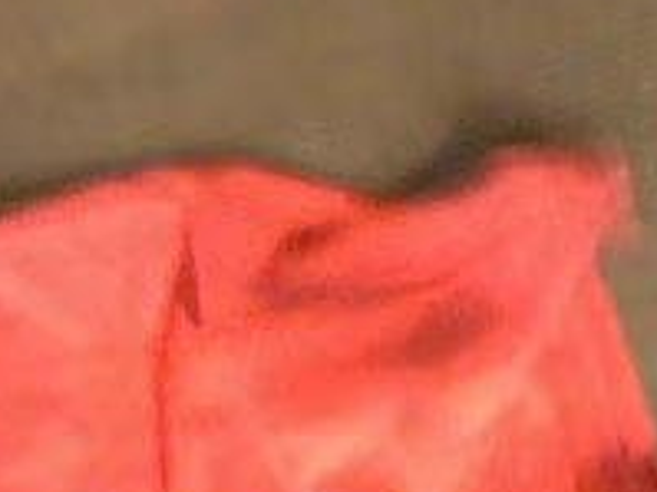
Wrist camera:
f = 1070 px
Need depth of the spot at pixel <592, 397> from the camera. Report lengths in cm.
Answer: The camera is 28.5 centimetres from the spot at pixel <592, 397>.
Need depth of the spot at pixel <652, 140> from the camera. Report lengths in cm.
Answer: The camera is 27.6 centimetres from the spot at pixel <652, 140>.
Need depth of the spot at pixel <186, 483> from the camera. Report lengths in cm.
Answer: The camera is 31.8 centimetres from the spot at pixel <186, 483>.
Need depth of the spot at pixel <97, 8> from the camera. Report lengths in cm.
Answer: The camera is 31.4 centimetres from the spot at pixel <97, 8>.
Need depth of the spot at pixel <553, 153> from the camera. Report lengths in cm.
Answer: The camera is 28.3 centimetres from the spot at pixel <553, 153>.
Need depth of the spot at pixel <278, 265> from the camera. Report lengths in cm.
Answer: The camera is 30.5 centimetres from the spot at pixel <278, 265>.
